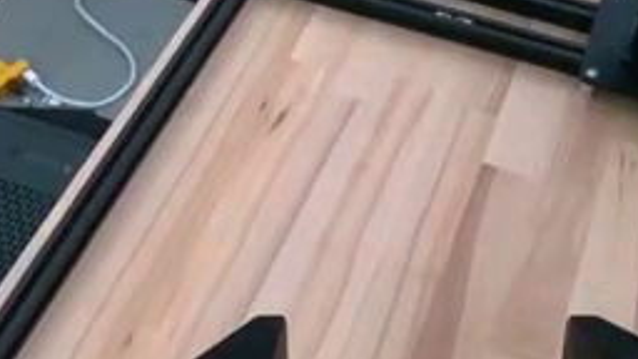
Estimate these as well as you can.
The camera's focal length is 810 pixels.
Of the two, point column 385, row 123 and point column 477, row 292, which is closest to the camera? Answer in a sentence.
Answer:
Between point column 477, row 292 and point column 385, row 123, the nearer to the camera turns out to be point column 477, row 292.
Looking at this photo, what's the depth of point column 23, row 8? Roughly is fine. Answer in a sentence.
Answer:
Point column 23, row 8 is at a depth of 199 cm.
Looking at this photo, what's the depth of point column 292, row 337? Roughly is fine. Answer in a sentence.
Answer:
From the viewpoint of this photo, point column 292, row 337 is 55 cm away.
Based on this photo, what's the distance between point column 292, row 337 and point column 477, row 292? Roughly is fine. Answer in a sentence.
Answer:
Taking depth into account, point column 292, row 337 and point column 477, row 292 are 13 cm apart.
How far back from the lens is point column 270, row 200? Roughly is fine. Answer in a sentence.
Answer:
Measured from the camera, point column 270, row 200 is 62 cm away.
